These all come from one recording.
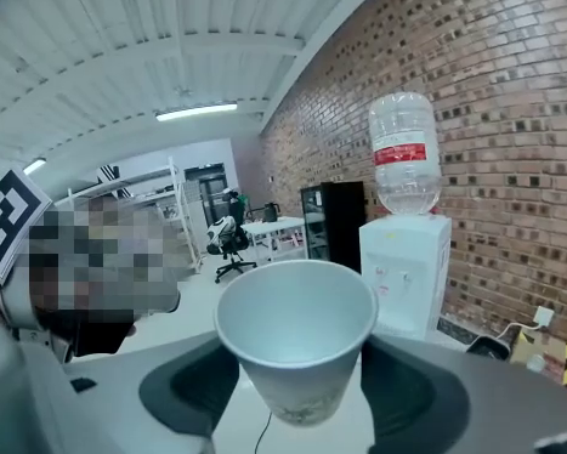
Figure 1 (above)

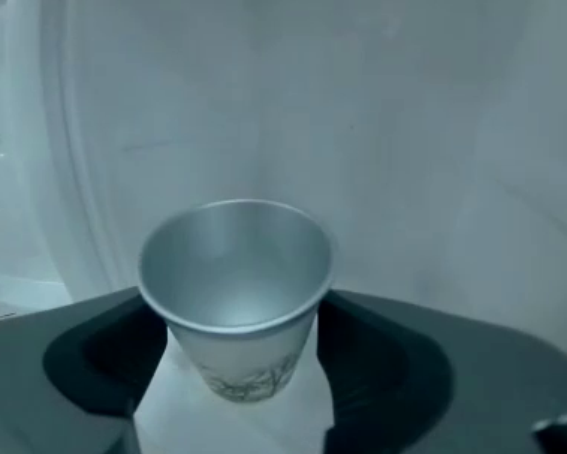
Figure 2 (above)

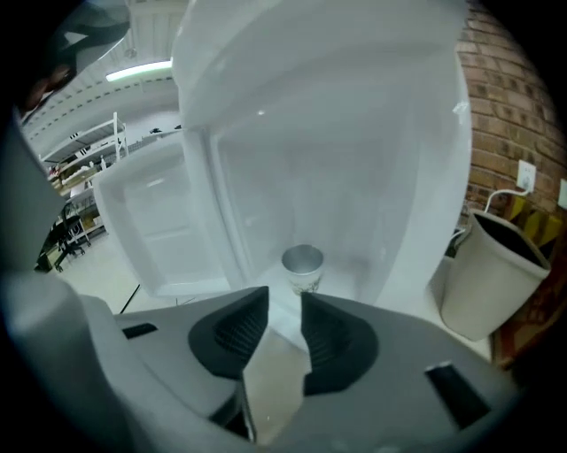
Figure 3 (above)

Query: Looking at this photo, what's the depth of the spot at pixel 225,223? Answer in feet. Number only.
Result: 0.7
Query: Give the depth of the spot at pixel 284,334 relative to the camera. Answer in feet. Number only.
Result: 0.7
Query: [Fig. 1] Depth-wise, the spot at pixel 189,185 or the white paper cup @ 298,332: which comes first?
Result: white paper cup @ 298,332
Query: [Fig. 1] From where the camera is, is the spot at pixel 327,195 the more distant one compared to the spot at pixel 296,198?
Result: No
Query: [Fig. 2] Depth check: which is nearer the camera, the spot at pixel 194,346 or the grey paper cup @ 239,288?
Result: spot at pixel 194,346
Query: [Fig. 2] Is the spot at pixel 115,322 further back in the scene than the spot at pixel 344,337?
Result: No
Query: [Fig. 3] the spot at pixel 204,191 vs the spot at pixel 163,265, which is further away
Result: spot at pixel 163,265
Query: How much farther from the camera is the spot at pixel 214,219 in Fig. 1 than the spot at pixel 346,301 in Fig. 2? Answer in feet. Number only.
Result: 13.5
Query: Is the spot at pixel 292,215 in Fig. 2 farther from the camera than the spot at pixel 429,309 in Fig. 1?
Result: No
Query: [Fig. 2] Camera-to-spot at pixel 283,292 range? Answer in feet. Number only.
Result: 0.4
